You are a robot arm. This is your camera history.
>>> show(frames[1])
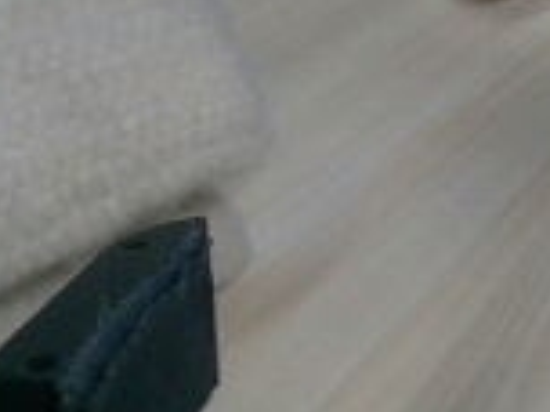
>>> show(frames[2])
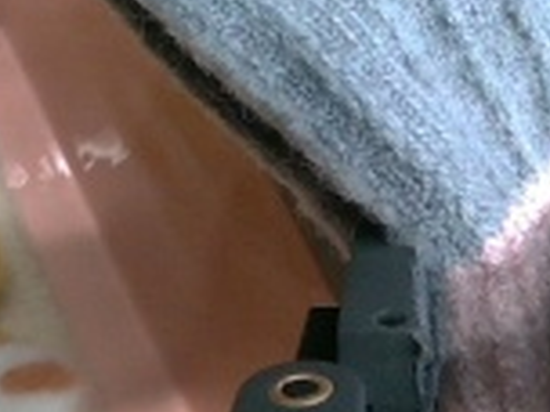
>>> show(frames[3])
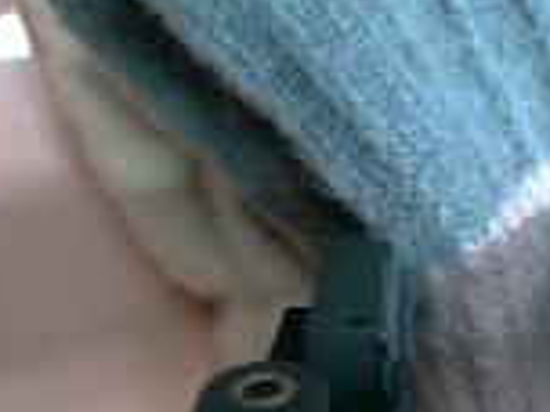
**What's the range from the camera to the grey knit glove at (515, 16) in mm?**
Maybe 95 mm.

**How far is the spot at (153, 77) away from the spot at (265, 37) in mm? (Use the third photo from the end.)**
Straight line: 86 mm.

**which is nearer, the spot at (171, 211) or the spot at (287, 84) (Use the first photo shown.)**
The spot at (171, 211) is nearer.

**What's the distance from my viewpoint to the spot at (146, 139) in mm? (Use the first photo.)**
I'd estimate 146 mm.

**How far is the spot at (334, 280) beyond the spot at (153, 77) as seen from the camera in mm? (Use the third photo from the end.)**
31 mm, approximately.

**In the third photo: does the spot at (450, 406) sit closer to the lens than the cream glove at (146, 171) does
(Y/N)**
Y.

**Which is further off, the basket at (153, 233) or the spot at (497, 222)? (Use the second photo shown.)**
My answer is the basket at (153, 233).

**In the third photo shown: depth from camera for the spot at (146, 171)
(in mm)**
Roughly 160 mm from the viewpoint.

